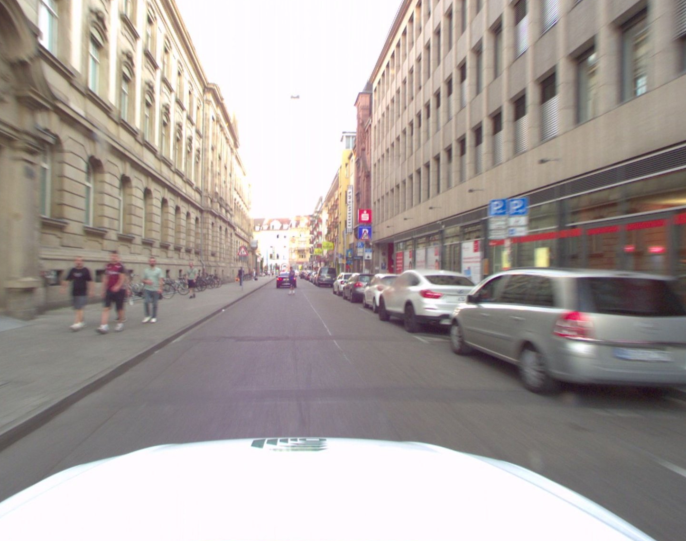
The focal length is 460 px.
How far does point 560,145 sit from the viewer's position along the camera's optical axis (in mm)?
14205

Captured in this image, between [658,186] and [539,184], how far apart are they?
3311 millimetres

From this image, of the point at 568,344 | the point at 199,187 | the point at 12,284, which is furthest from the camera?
the point at 199,187

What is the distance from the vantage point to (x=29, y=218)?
10.3m

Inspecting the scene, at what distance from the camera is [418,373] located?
7133mm

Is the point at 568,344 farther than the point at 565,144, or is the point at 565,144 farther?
the point at 565,144

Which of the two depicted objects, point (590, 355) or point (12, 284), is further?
point (12, 284)

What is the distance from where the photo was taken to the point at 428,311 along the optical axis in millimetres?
11328

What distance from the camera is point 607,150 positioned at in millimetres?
12297

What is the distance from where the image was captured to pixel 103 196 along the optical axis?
57.6ft

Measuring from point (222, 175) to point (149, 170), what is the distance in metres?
23.8

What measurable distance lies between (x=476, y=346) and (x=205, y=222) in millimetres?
33865

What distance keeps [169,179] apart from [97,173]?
10787 mm

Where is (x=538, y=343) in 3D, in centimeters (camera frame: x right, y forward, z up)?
(235, 608, -89)

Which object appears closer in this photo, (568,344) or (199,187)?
(568,344)

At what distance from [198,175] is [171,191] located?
1015 centimetres

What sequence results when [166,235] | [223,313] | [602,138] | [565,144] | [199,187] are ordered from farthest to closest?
[199,187], [166,235], [223,313], [565,144], [602,138]

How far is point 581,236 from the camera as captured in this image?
43.7 ft

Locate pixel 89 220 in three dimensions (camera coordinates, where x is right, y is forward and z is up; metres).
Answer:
(-10.25, 17.23, 1.99)

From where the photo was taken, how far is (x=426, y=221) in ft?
87.4

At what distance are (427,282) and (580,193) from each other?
520cm

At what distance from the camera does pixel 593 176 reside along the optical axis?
1297 cm

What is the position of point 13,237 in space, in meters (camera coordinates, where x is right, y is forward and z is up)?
(-7.86, 9.94, 0.78)
